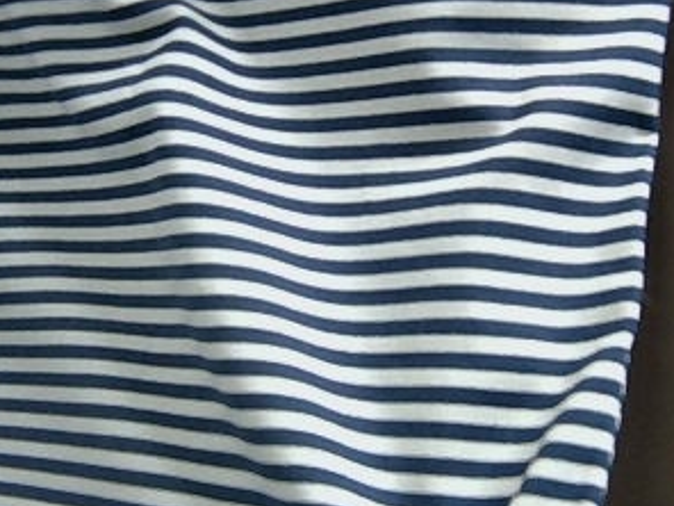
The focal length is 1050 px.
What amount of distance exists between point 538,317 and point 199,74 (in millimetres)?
99

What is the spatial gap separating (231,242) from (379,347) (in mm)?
42

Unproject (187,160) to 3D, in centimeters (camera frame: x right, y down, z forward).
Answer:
(-3.5, -2.2, 25.0)

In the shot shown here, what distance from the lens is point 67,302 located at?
0.264 meters

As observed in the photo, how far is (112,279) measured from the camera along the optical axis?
261mm

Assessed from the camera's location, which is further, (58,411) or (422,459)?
(58,411)

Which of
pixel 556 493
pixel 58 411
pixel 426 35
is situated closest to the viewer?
pixel 556 493

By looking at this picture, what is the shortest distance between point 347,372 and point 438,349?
0.072 ft

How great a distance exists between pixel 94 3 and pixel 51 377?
0.307 feet

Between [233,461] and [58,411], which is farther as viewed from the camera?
[58,411]

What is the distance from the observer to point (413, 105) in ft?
0.795

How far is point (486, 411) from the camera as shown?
233mm

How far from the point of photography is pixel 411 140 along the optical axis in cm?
24.4

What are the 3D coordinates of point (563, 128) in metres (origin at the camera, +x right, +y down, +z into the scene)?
(0.051, -0.028, 0.233)

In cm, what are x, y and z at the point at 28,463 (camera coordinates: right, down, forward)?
(-7.6, 5.2, 26.4)

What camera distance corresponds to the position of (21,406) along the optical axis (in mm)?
269

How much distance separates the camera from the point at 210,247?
247 mm

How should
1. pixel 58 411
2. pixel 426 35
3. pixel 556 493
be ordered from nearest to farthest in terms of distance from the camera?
pixel 556 493 < pixel 426 35 < pixel 58 411

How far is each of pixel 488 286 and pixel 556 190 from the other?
26 millimetres

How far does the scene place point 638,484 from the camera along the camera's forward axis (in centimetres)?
24.2

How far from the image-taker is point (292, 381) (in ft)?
0.789

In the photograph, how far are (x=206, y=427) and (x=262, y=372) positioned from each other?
2.2cm
